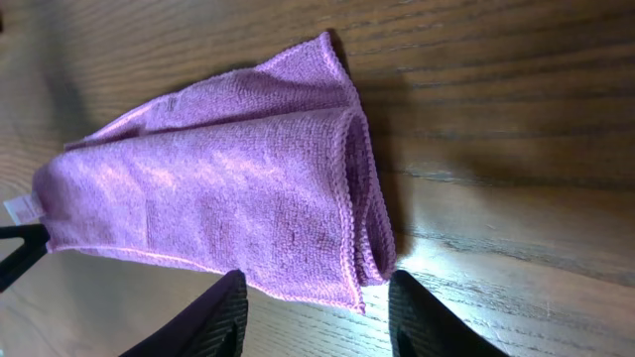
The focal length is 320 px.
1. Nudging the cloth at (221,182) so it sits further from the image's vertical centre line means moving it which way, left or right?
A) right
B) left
B) left
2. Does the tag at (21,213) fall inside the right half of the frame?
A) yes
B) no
B) no
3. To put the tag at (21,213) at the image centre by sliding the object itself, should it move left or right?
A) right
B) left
A) right
